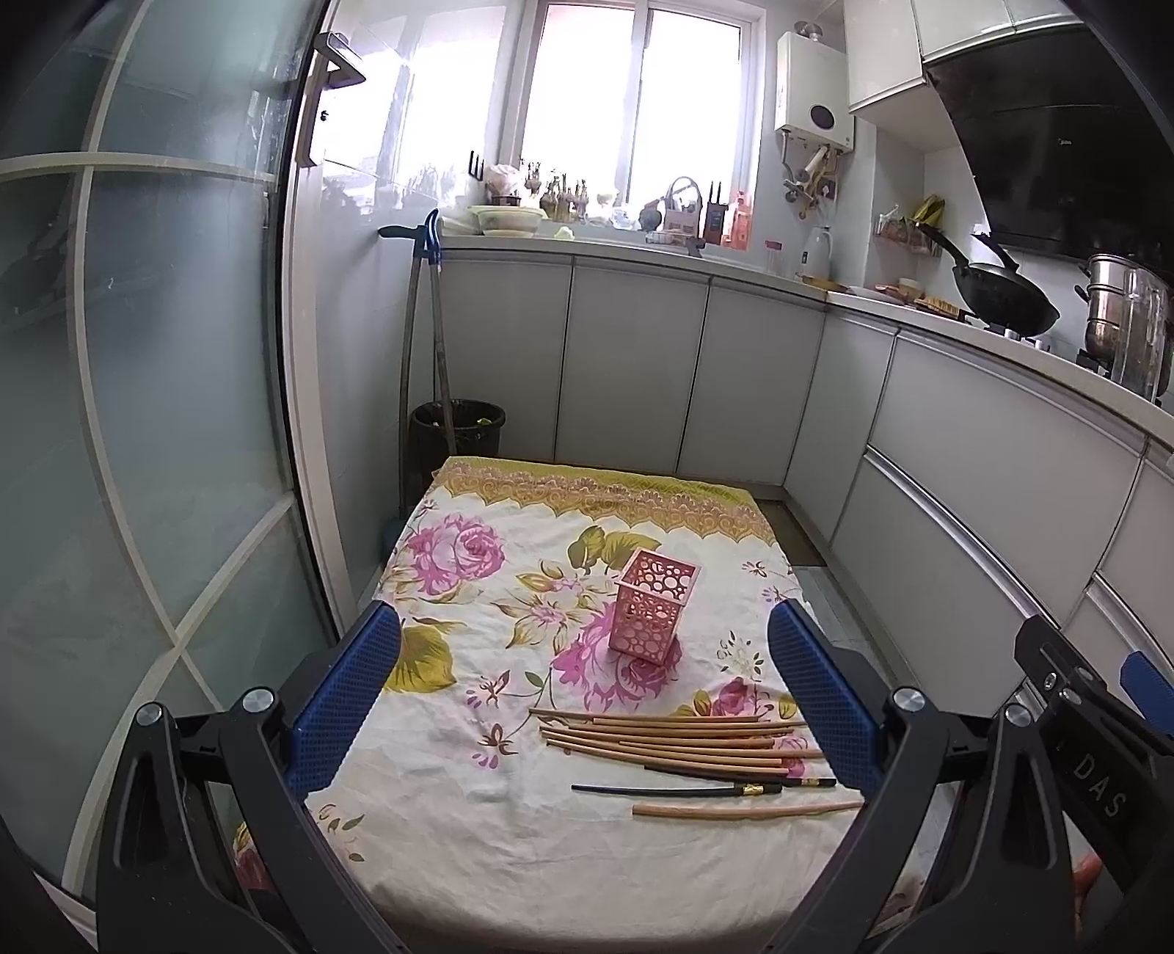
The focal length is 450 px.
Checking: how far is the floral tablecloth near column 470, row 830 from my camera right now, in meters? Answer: roughly 0.280 m
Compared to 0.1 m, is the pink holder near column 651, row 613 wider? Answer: no
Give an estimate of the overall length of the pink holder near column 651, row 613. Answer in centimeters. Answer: roughly 12.3 cm
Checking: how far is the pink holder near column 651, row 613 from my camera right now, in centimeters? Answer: roughly 46.0 cm
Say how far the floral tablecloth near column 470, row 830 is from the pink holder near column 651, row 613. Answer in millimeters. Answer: roughly 284 mm
